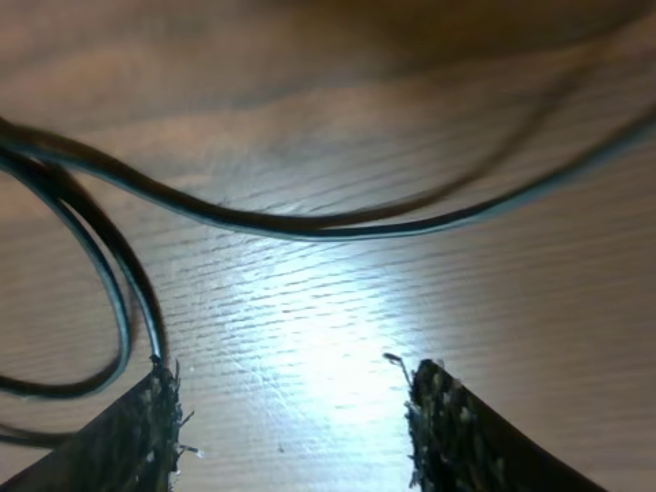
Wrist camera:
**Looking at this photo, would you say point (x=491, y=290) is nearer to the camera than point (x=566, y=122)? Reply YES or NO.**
NO

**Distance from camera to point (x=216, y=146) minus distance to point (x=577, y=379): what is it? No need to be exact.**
-34 mm

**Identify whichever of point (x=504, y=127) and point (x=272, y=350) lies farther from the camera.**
Point (x=272, y=350)

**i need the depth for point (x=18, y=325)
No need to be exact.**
179 mm

